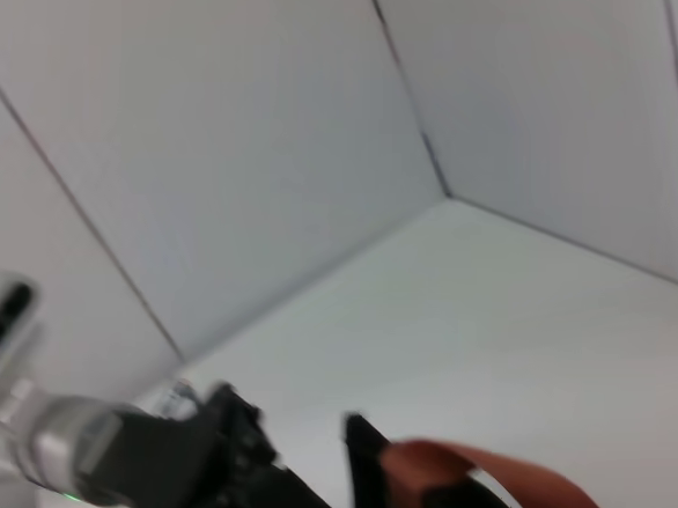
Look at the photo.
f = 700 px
Give the 3D distance separating the point at 251,263 and the point at 514,375. Tell me briefly. About 36.7 cm.
Depth to the point at 250,461, please. Tell me briefly. Maybe 33.0 cm.
am i right that the point at 68,219 is further from camera than the point at 144,464
Answer yes or no. Yes.
distance camera the point at 451,149
Tell me briefly. 83.4 cm from the camera.
Compute the depth of the point at 514,375 in camera coordinates. Tell me briefly. Depth: 59.9 cm.
At what distance from the camera does the point at 251,263 appear? Tell me briefly. Approximately 84.6 cm.
